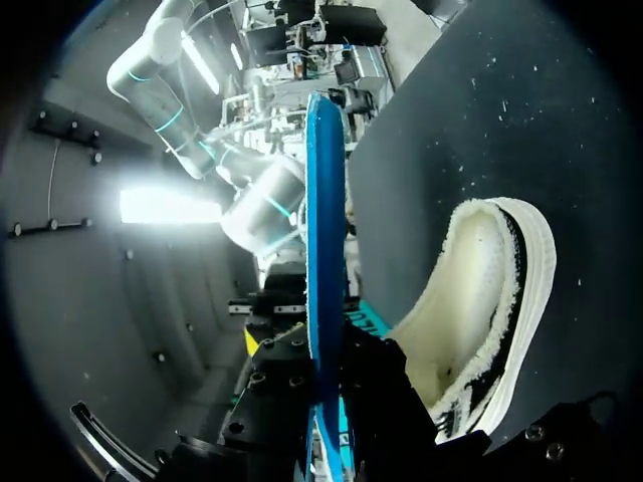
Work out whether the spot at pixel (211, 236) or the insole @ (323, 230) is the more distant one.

spot at pixel (211, 236)

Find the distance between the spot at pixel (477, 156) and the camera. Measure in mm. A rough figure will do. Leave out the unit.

131

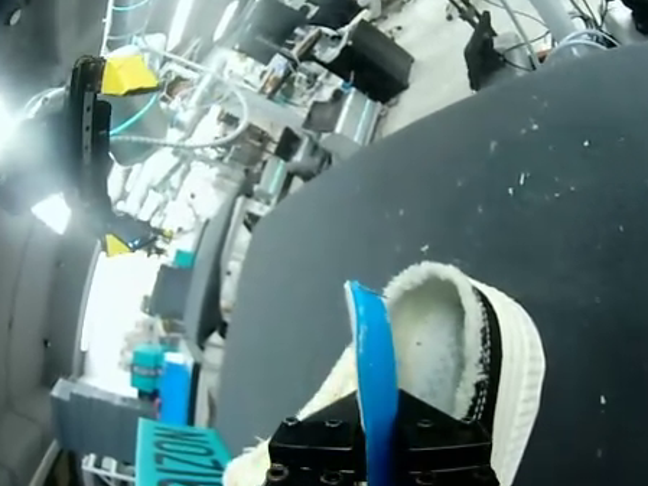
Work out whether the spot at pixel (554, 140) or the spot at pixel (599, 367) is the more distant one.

spot at pixel (554, 140)

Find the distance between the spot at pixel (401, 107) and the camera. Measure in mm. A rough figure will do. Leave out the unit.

1849

